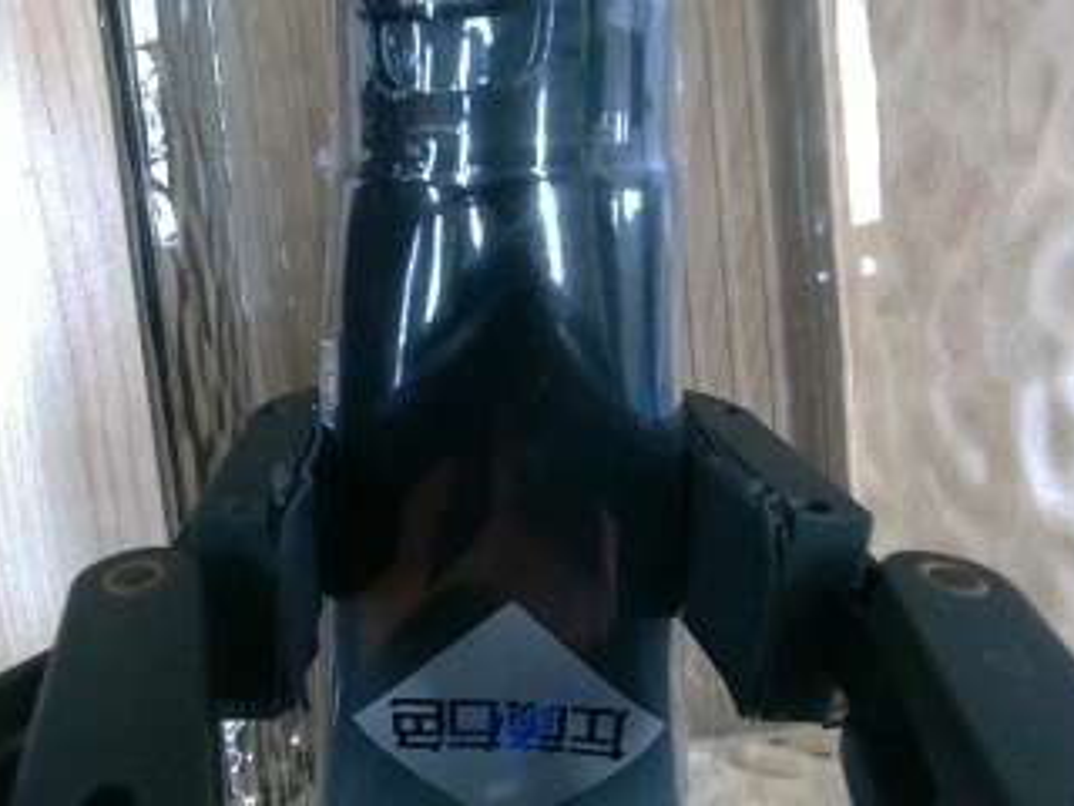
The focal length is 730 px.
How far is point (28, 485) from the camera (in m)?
0.176
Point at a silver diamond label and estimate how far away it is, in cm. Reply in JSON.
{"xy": [505, 723], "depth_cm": 8.5}
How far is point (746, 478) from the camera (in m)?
0.079
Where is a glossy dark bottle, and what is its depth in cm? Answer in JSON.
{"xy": [505, 384], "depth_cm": 8.1}
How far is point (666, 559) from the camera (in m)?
0.087
